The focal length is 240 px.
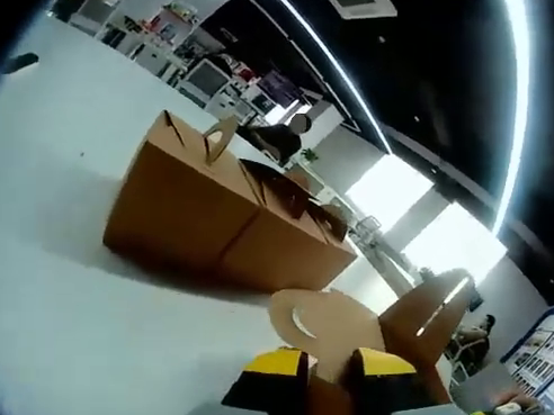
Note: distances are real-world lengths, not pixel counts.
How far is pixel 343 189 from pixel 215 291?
5.41 m

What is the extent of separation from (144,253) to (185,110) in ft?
2.06

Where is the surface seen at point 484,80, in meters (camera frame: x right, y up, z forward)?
(1.850, 1.353, 1.376)

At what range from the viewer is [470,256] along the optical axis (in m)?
3.15

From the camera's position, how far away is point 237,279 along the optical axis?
0.706 feet

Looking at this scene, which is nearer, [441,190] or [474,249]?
[474,249]

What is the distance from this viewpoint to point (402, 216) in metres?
4.35

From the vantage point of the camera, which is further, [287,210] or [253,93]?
[253,93]

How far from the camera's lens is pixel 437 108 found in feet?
8.22

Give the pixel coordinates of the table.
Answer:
(59, 289)

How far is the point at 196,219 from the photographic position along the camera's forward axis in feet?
0.53

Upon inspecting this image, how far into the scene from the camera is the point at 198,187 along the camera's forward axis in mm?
149

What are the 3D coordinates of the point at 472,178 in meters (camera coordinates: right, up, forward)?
(3.191, 0.624, 2.979)

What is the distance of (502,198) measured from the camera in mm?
2139

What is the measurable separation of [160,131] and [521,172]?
3.35 m

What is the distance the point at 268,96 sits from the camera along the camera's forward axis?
2.98m

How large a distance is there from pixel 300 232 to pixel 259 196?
0.165ft

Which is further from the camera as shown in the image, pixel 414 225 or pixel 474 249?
pixel 414 225
